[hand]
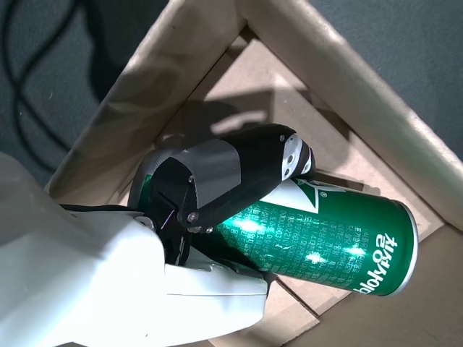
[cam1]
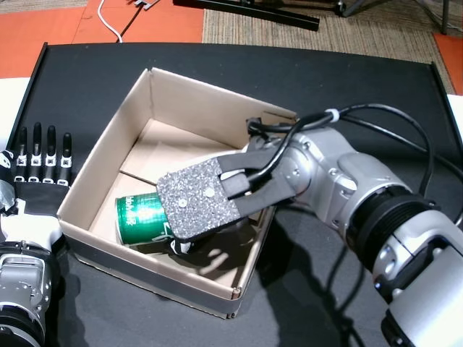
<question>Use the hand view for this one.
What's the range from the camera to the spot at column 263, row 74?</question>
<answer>18.4 centimeters</answer>
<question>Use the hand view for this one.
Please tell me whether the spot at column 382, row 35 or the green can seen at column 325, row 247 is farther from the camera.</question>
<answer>The spot at column 382, row 35</answer>
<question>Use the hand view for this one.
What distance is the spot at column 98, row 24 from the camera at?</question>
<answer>18.8 centimeters</answer>
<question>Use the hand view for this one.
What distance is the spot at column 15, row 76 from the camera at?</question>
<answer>20.6 centimeters</answer>
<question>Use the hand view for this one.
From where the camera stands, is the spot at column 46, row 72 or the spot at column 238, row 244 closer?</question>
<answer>The spot at column 238, row 244</answer>
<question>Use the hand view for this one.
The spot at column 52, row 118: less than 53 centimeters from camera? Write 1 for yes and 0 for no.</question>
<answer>1</answer>
